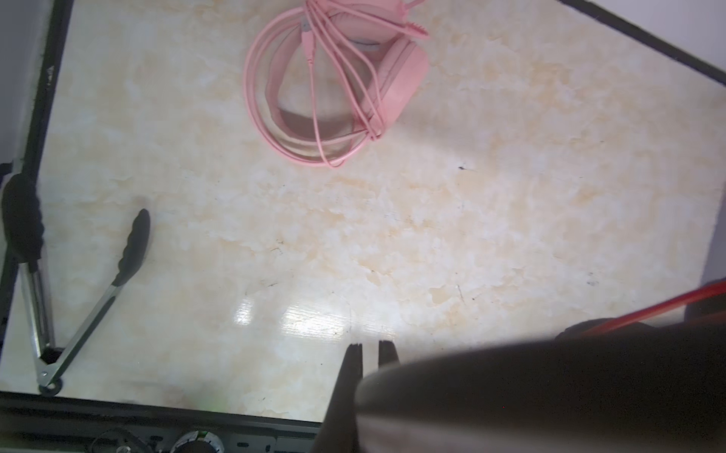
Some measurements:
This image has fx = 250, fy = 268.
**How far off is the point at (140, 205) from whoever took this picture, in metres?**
Approx. 0.325 m.

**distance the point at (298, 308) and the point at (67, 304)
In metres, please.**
Approx. 0.282 m.

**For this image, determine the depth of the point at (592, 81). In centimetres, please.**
Approx. 43.9 cm.

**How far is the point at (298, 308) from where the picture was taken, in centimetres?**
Approx. 37.2 cm.

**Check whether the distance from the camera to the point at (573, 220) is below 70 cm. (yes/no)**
Yes.

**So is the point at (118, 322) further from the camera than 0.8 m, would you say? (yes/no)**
No.

